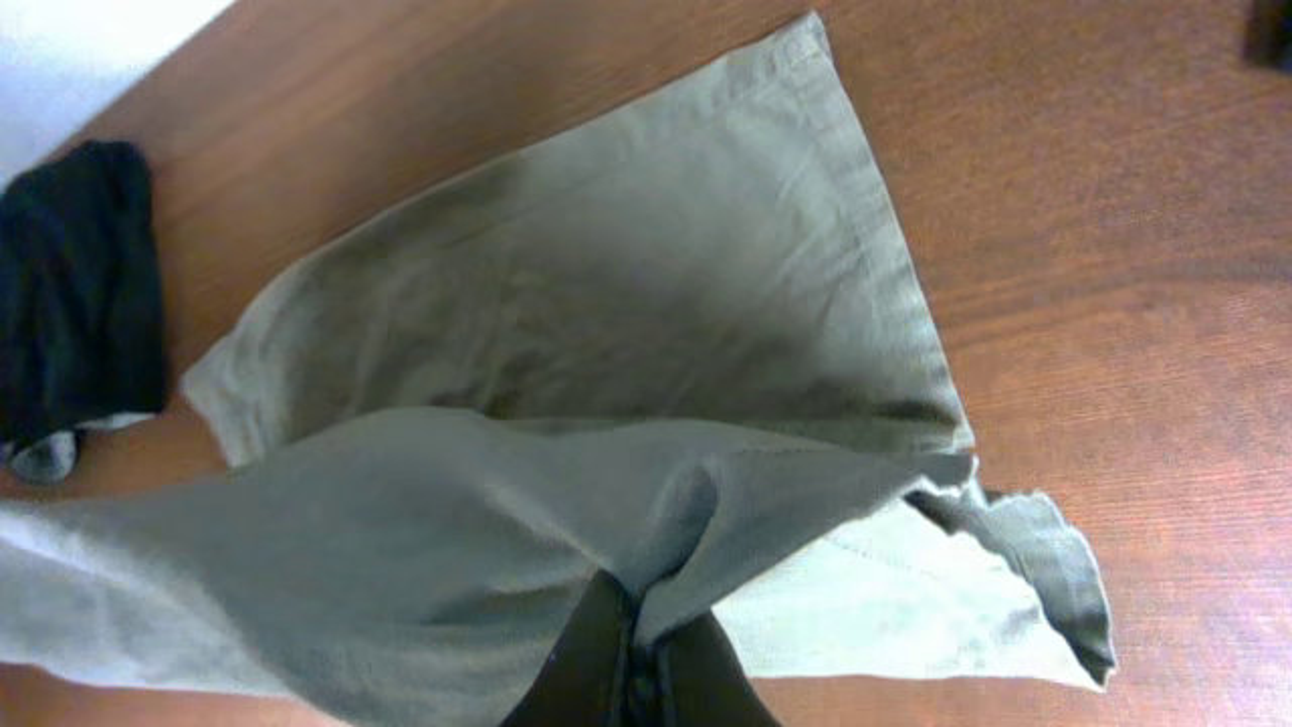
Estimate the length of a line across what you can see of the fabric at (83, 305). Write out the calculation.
True size: about 25.2 cm
Edge pixels: (83, 144), (83, 427)
Size in pixels = 427 - 144 = 283 px
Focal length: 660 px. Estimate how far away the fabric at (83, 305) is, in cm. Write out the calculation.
Distance = focal length * true size / size in pixels = 660 * 25.2 / 283 = 58.8 cm
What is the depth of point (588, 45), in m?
0.38
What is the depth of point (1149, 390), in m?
0.26
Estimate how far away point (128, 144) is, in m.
0.60
